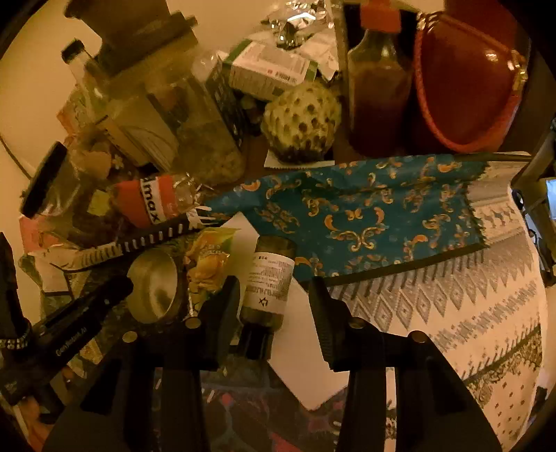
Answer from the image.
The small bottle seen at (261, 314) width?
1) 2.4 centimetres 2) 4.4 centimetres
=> 1) 2.4 centimetres
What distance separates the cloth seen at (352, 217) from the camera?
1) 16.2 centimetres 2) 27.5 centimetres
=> 1) 16.2 centimetres
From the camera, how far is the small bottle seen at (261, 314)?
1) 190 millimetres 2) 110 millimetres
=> 2) 110 millimetres
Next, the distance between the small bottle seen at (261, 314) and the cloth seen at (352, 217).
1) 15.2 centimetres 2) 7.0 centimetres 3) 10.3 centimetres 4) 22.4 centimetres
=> 3) 10.3 centimetres
